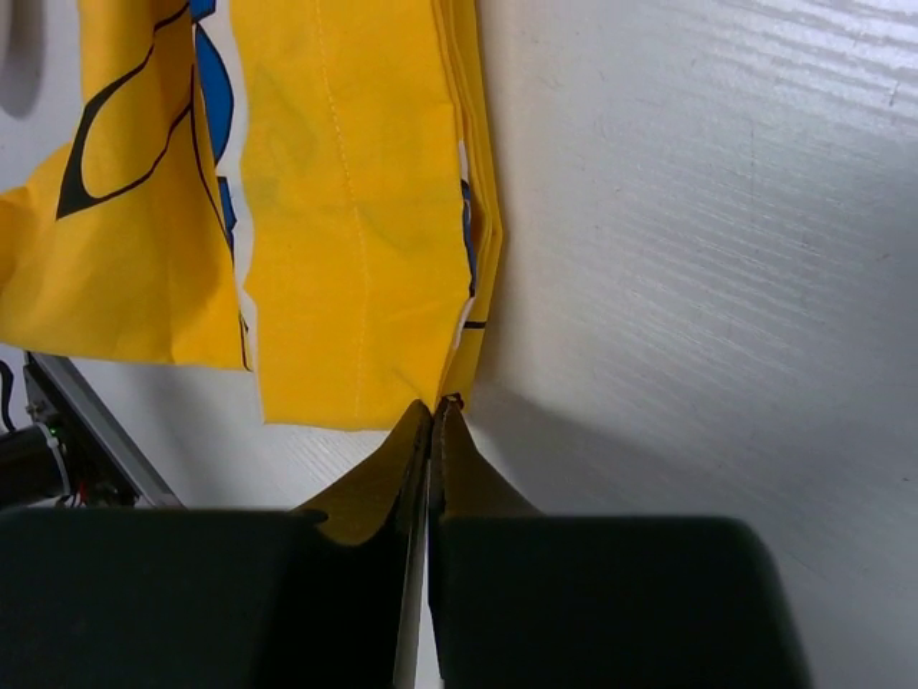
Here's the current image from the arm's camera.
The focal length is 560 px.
Input: How far are the gripper fingertips from the cloth at [357, 216] (centimeters)?
Output: 6.2 cm
